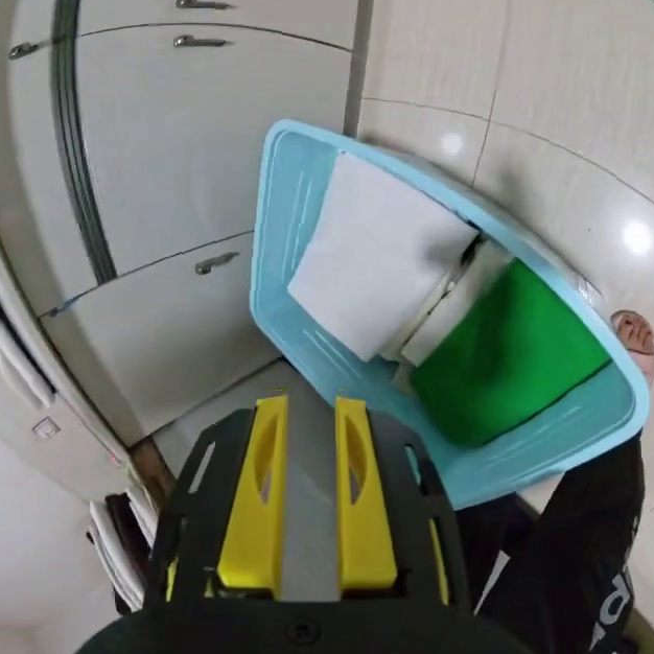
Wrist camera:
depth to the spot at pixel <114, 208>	333 mm
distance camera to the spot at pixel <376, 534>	58 mm
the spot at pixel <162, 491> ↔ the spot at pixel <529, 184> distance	867 mm
